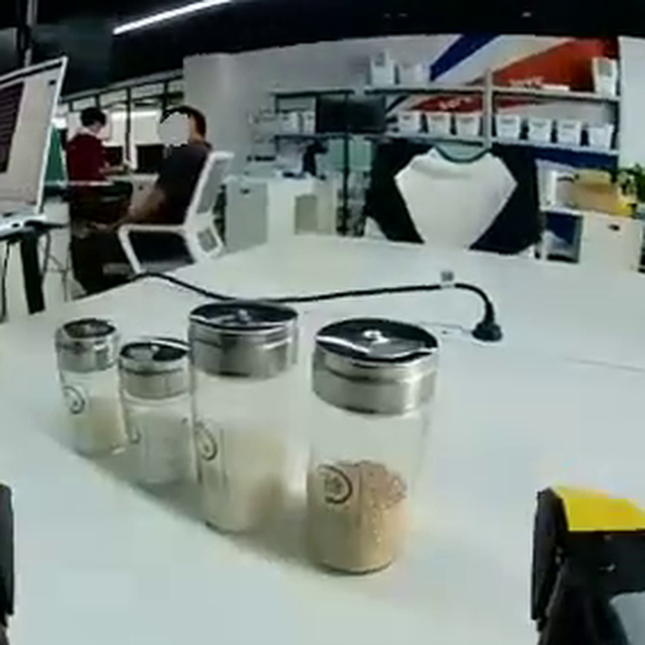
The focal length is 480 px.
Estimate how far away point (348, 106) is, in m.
3.79
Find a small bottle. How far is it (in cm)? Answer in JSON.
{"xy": [83, 341], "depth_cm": 29.2}
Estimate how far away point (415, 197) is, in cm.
124.4
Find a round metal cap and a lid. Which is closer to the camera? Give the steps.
Round metal cap: pixel (154, 364), depth ≈ 26.3 cm
Lid: pixel (373, 364), depth ≈ 19.0 cm
Depths: 19.0 < 26.3
Closer: lid
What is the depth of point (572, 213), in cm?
243.4
